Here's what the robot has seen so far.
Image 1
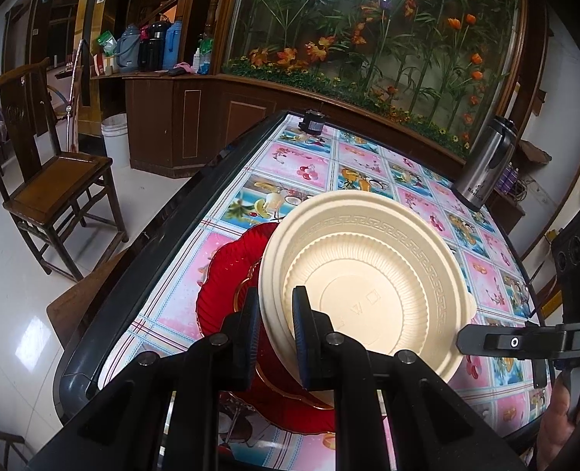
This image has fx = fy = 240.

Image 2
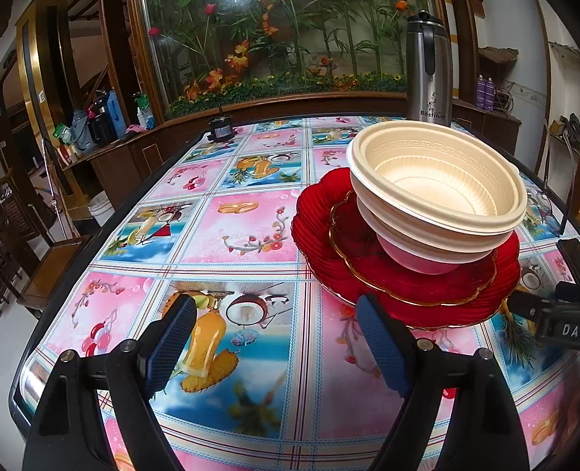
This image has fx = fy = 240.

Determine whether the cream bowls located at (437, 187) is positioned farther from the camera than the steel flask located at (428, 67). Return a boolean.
False

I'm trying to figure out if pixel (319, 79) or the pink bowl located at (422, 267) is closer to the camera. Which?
The pink bowl located at (422, 267).

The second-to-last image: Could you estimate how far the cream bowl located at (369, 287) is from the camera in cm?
16.6 cm.

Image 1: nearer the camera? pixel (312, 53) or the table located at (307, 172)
The table located at (307, 172).

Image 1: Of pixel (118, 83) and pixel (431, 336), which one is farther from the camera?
Pixel (118, 83).

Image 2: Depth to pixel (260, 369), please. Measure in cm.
14.1 cm.

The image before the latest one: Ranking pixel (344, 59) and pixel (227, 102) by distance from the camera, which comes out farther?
Pixel (227, 102).

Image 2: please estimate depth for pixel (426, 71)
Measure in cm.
36.0 cm.

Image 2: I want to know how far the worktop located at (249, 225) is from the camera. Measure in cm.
26.4 cm.

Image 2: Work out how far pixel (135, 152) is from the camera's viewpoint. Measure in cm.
118.2 cm.

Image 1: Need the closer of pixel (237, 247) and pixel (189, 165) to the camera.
Pixel (237, 247).

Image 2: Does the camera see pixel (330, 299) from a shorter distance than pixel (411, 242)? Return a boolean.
False

